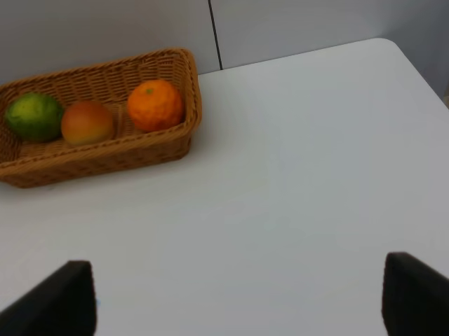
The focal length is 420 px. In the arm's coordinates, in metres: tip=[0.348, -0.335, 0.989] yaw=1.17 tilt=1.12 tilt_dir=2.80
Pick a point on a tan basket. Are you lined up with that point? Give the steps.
Tan basket: at (97, 158)
Where the gripper would land if it went straight down: below the picture
Error right in the picture: about -0.180 m
Error up in the picture: about 0.287 m
Picture right, in the arm's axes = (cos(yaw), sin(yaw)) = (cos(1.17), sin(1.17)) = (0.390, 0.921)
Picture up, in the arm's axes = (-sin(yaw), cos(yaw)) = (-0.921, 0.390)
Move = error right * picture right + error up * picture up = -0.180 * (0.390, 0.921) + 0.287 * (-0.921, 0.390) = (-0.335, -0.054) m
New position = tip + move = (0.348, -0.335) + (-0.335, -0.054) = (0.013, -0.389) m
Distance to move = sqrt((-0.335)^2 + (-0.054)^2) = 0.339 m
Lined up (within 0.02 m)? 0.339 >= 0.02, so no
